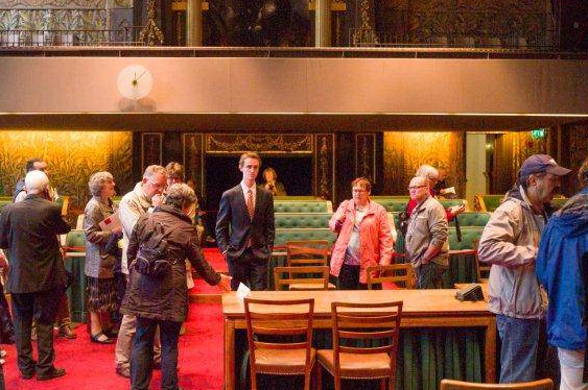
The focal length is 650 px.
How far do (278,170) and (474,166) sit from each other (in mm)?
7540

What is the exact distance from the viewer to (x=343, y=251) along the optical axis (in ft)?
18.4

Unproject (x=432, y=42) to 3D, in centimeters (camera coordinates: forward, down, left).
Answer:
(1337, -310, -279)

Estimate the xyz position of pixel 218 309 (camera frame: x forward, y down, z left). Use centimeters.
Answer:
(746, 131, 87)

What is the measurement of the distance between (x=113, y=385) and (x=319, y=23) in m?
10.3

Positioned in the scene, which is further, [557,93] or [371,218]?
[557,93]

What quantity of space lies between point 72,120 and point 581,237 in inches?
393

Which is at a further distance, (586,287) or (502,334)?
(502,334)

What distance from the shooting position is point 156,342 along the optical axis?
554cm

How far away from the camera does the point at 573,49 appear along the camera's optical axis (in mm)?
12251

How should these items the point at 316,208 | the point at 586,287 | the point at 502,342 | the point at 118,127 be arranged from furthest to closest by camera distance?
the point at 118,127, the point at 316,208, the point at 502,342, the point at 586,287

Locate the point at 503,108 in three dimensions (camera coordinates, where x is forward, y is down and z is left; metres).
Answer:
(11.23, -1.46, -3.51)

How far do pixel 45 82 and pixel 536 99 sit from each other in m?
8.21

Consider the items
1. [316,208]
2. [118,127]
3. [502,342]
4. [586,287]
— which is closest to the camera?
[586,287]

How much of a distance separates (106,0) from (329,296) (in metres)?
11.1

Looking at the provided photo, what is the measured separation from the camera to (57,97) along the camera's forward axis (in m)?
10.4

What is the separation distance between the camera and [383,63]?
11009mm

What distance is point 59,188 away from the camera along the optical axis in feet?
44.3

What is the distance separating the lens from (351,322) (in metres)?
3.81

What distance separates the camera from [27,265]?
182 inches

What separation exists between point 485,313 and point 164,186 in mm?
2722

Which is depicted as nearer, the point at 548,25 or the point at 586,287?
the point at 586,287

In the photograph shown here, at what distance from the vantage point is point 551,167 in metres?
3.41
